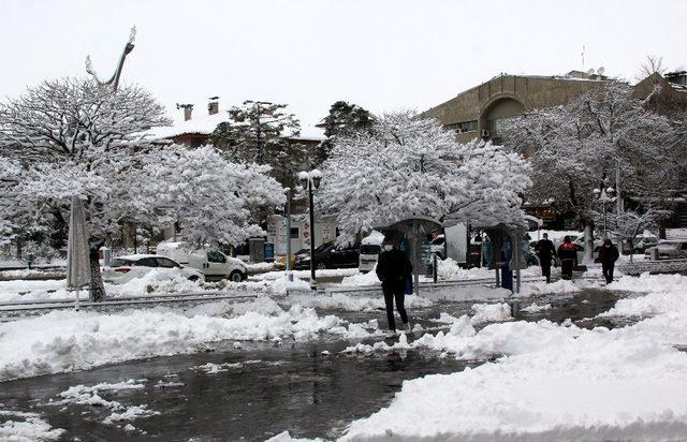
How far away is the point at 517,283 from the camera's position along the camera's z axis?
23.5 meters

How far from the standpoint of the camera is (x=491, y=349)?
464 inches

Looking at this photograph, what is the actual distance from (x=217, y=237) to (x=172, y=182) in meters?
2.93

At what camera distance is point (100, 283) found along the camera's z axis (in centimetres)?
2066

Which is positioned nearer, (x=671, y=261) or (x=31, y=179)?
(x=31, y=179)

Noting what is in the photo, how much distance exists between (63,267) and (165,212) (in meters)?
28.0

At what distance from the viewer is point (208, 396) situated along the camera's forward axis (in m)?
9.28

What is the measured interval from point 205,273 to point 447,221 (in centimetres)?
1027

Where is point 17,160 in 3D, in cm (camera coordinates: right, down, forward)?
(-822, -153, 1912)

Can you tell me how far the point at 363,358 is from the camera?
11.8 meters

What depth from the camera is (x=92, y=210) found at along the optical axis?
20.1m

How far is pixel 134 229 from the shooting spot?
2258cm

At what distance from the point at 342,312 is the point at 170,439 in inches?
468

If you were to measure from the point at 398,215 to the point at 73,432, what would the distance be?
942 inches

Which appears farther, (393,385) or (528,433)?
(393,385)

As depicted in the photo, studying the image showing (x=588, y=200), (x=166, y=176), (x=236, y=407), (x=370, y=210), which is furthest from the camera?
(x=588, y=200)

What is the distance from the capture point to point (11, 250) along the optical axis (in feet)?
171

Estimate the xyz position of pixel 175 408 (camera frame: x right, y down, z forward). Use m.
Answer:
(-1.92, 2.14, 8.64)

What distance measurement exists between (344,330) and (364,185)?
58.1 feet

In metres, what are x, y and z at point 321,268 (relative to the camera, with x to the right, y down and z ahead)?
(-1.12, 2.44, 38.66)

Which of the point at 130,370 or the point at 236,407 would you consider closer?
the point at 236,407

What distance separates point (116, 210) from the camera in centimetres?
1994

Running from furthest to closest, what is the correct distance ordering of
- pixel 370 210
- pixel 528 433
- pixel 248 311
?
pixel 370 210, pixel 248 311, pixel 528 433
